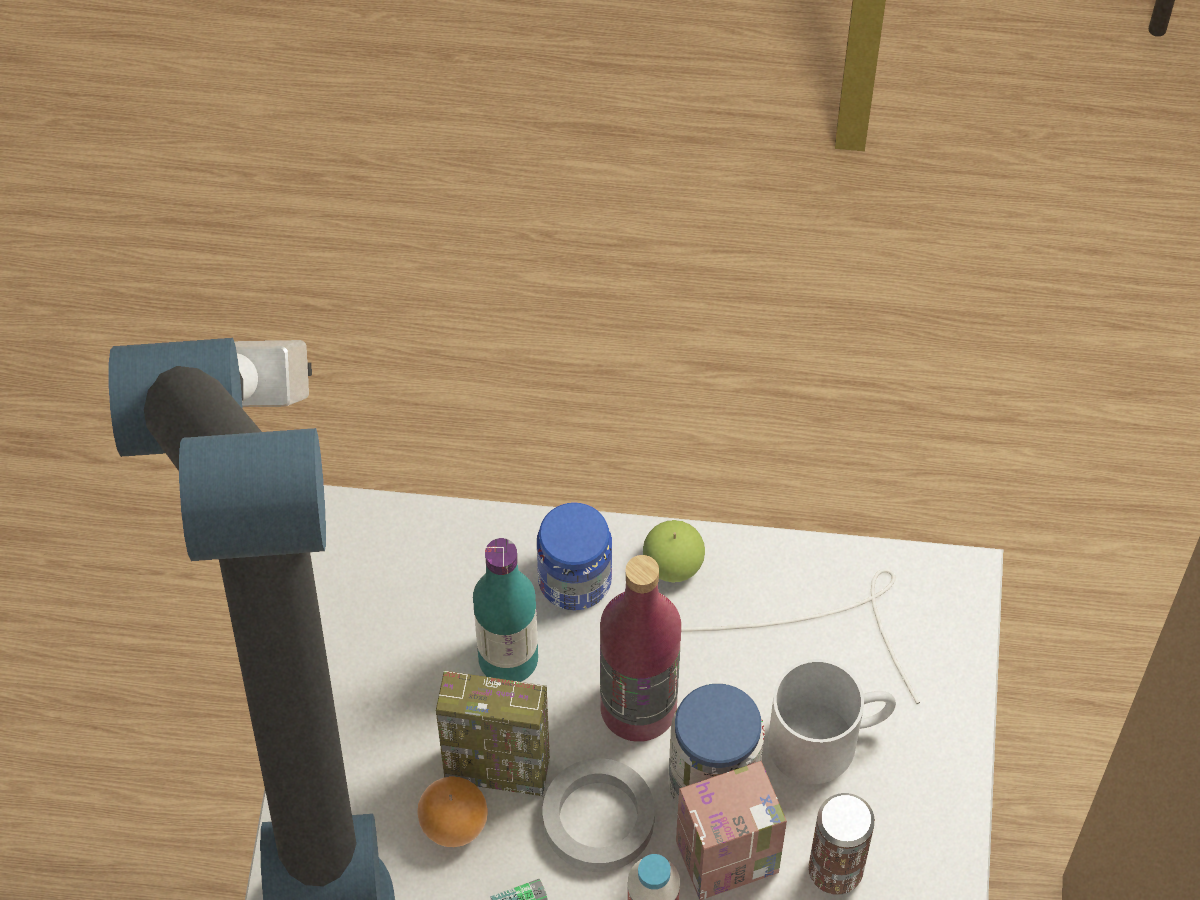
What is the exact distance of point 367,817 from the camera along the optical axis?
8.488 feet

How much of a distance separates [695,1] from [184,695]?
136.9cm

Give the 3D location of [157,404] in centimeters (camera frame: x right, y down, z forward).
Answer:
(-36.5, -3.7, 232.3)

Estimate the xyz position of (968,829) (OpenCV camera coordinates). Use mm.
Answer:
(356, 367, 2727)

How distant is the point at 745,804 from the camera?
2.595 metres

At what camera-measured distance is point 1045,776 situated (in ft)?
12.266

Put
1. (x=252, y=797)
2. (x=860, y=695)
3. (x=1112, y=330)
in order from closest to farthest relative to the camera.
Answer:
(x=860, y=695), (x=252, y=797), (x=1112, y=330)

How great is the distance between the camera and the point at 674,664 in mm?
2655

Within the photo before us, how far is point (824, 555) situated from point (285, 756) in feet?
2.338

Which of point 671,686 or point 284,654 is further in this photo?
point 671,686

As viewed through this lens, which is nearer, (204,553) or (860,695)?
(204,553)

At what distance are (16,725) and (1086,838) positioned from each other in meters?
1.418

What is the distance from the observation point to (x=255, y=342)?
101.75 inches

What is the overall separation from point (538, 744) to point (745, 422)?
1429 mm

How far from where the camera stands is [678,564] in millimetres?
2813

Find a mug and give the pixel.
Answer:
(819, 720)

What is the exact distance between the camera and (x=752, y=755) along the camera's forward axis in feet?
8.619

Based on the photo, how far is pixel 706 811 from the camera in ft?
8.504
